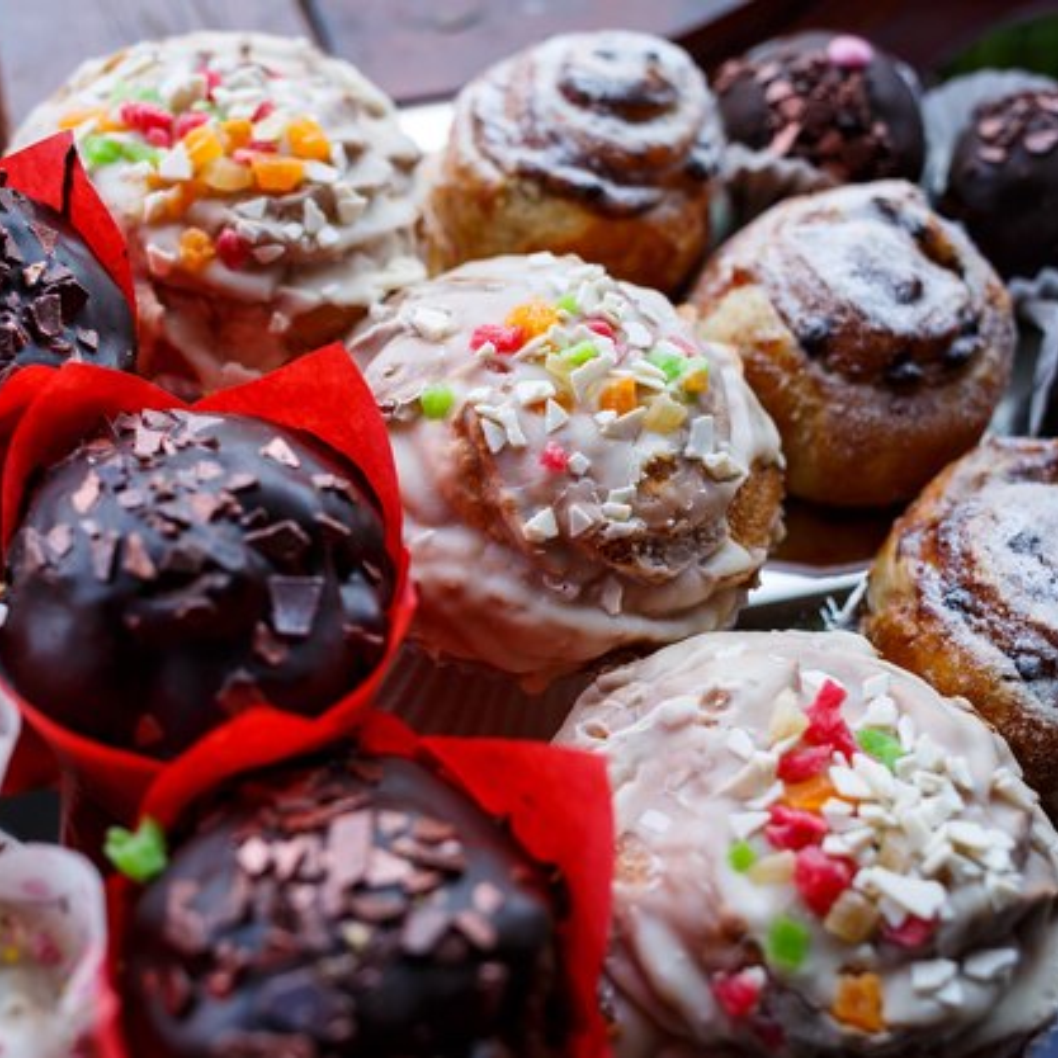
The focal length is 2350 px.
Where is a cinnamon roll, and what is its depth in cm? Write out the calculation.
Location: (569, 463)
Endpoints: (427, 285), (696, 630)
Apparent span = sqrt((696 - 427)^2 + (630 - 285)^2) = 437 px
Physical span ≈ 8.3 cm
Depth = focal length * physical span / apparent span = 2350 * 8.3 / 437 = 44.6 cm
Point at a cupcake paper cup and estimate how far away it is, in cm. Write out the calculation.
Location: (62, 432)
Endpoints: (67, 833), (331, 346)
Apparent span = sqrt((331 - 67)^2 + (833 - 346)^2) = 554 px
Physical span ≈ 9.6 cm
Depth = focal length * physical span / apparent span = 2350 * 9.6 / 554 = 40.7 cm
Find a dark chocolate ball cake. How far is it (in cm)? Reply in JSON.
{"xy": [191, 579], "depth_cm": 37.4}
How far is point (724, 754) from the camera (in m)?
0.40
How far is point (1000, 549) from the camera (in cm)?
47.2
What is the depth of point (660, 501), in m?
0.44
